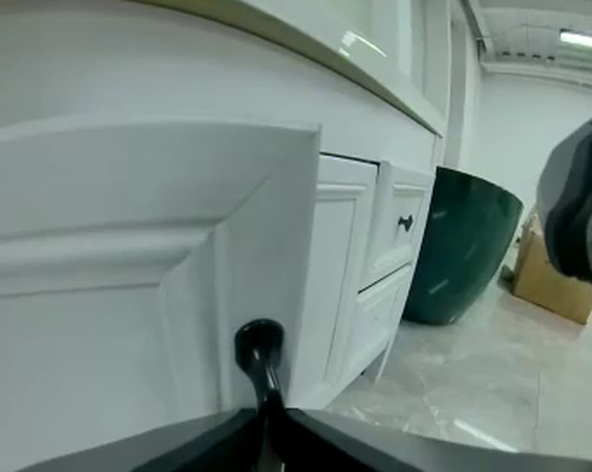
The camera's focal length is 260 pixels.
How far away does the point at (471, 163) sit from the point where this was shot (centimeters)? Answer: I'd say 338.7 centimeters.
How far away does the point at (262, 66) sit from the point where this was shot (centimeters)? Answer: I'd say 21.6 centimeters.
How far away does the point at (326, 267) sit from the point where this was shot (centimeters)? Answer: I'd say 36.6 centimeters.
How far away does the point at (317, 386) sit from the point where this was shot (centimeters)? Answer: I'd say 44.6 centimeters.
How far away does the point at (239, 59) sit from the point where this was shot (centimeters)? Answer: I'd say 19.8 centimeters.
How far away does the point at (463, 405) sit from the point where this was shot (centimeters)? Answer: I'd say 69.3 centimeters.
